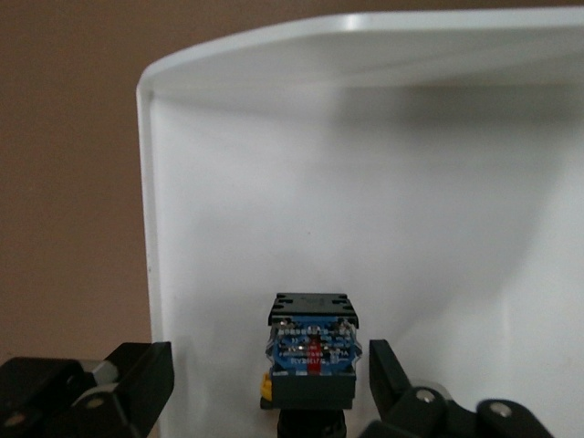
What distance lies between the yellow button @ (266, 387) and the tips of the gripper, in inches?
0.7 in
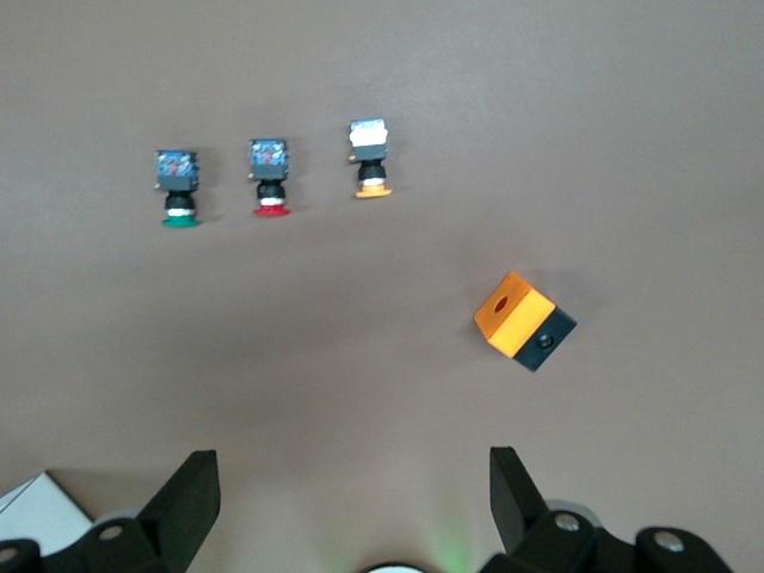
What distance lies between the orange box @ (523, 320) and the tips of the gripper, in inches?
13.8 in
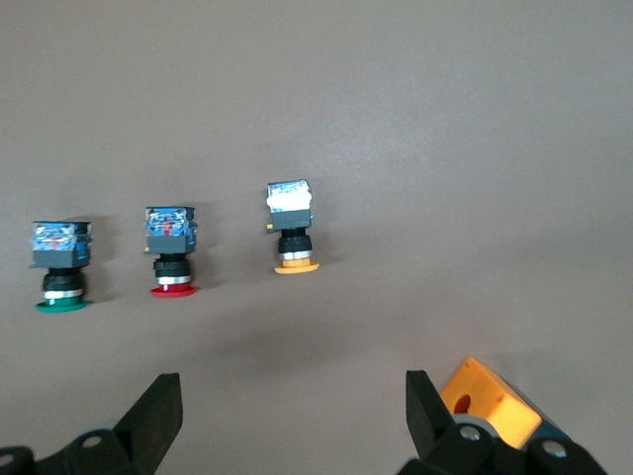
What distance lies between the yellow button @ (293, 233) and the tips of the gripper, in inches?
6.9 in
